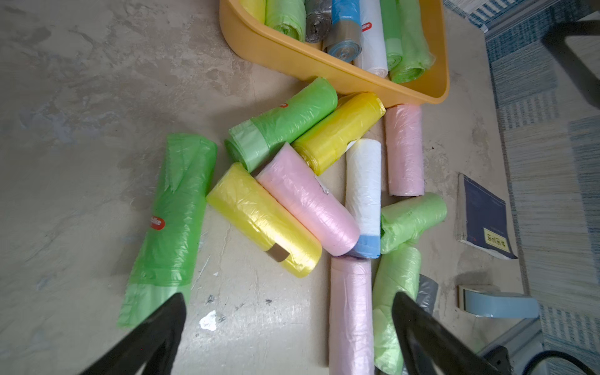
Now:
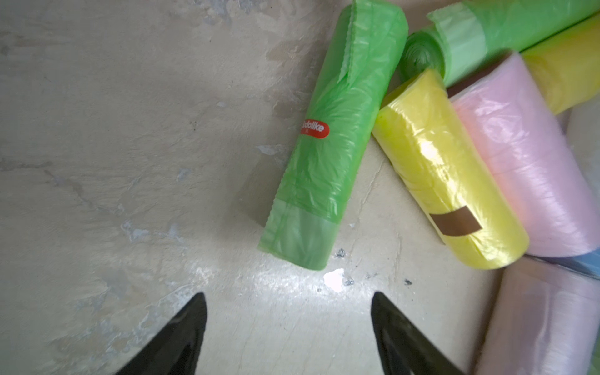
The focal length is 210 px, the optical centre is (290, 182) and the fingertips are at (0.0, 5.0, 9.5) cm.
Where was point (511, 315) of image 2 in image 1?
[334, 298]
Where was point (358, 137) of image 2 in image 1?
[192, 219]
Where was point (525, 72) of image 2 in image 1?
[294, 154]
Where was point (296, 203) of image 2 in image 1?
[146, 282]
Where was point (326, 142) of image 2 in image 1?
[164, 232]
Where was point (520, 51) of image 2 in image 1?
[291, 142]
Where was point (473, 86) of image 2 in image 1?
[265, 168]
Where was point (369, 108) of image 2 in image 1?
[195, 199]
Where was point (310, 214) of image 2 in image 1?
[158, 287]
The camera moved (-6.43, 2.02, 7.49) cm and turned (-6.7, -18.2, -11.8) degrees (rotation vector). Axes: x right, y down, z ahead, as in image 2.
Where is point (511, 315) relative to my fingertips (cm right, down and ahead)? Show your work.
Match in image 1: (334, 298)
Lens distortion: small
Without the rotation = (334, 298) rotated by (6.7, 18.2, 11.8) degrees = (381, 291)
Parallax in x = 381 - 511 = -130 px
Pixels from centre = 381 - 290 = 91 px
Depth = (focal length * move right - pixels from centre * move ahead) / parallax = (210 * (-6.43) - 91 * 7.49) / (-130) = (-1350.3 - 681.59) / (-130) = -2031.89 / (-130) = 15.6 cm
Right of the camera: about 16.5 cm
Down from the camera: about 9.3 cm
Offset = (right, down, depth) - fingertips = (16.5, 9.3, 15.6) - (0.0, 5.0, 9.5) = (16.5, 4.3, 6.1) cm
Would the fingertips close on that exact spot? no
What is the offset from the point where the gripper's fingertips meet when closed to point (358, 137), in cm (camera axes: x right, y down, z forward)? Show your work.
Match in image 1: (192, 219)
Lens distortion: small
Without the rotation = (192, 219) rotated by (6.7, 18.2, 11.8) degrees = (263, 180)
Parallax in x = 263 - 358 = -95 px
Pixels from centre = 263 - 290 = -27 px
Depth = (focal length * move right - pixels from centre * move ahead) / parallax = (210 * (-6.43) - (-27) * 7.49) / (-95) = (-1350.3 - (-202.23)) / (-95) = -1148.07 / (-95) = 12.1 cm
Right of the camera: about 4.0 cm
Down from the camera: about -2.4 cm
Offset = (right, down, depth) - fingertips = (4.0, -2.4, 12.1) - (0.0, 5.0, 9.5) = (4.0, -7.4, 2.6) cm
Would the fingertips close on that exact spot? no
